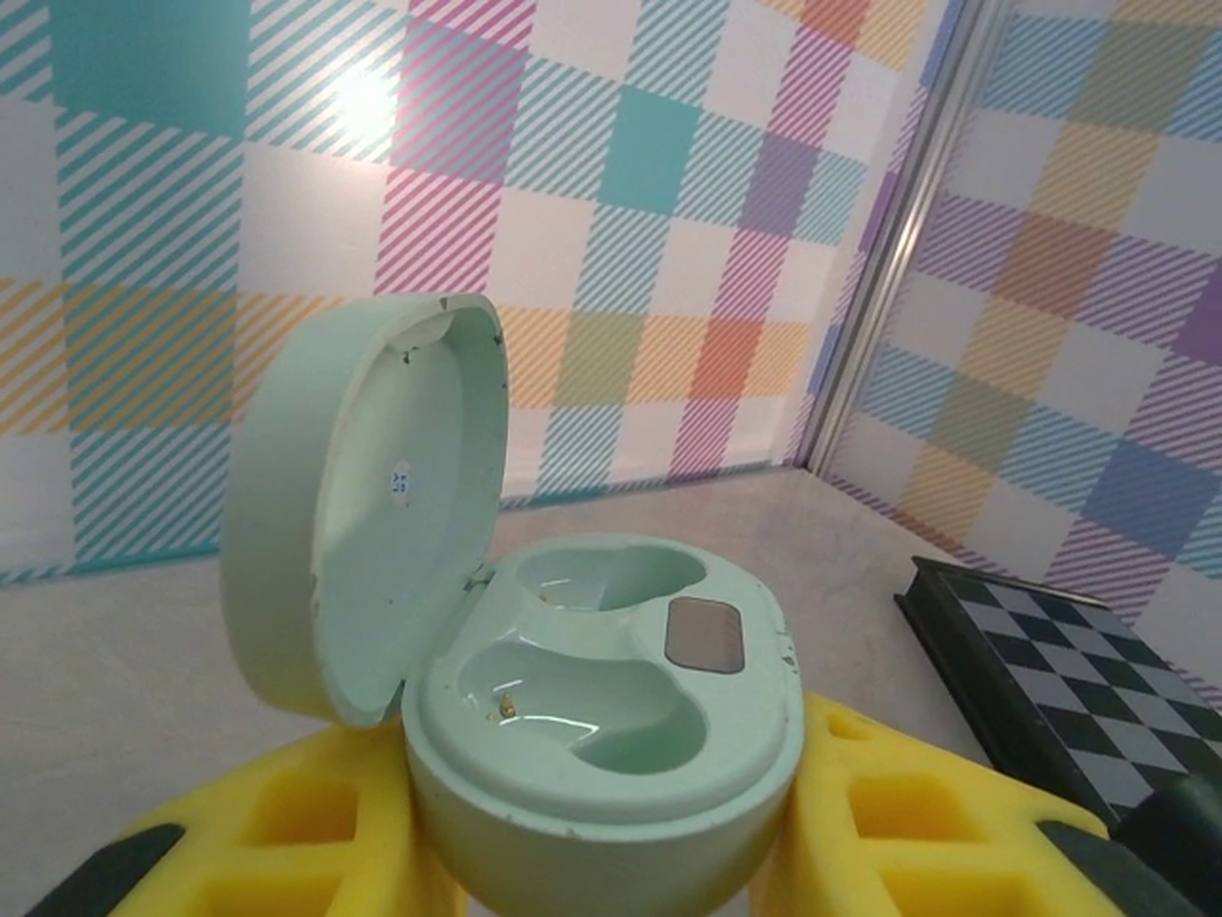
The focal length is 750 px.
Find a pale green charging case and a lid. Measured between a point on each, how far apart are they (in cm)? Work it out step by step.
Pale green charging case: pixel (596, 688), depth: about 7.5 cm
Lid: pixel (367, 469), depth: about 8.0 cm
Difference across the image: about 3.3 cm
Depth difference = 8.0 - 7.5 = 0.5 cm
Total distance = sqrt(difference across the image^2 + depth difference^2) = sqrt(3.3^2 + 0.5^2) = 3.3 cm
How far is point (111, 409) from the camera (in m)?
0.44
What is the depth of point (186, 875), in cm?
5.5
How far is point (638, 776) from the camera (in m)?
0.06
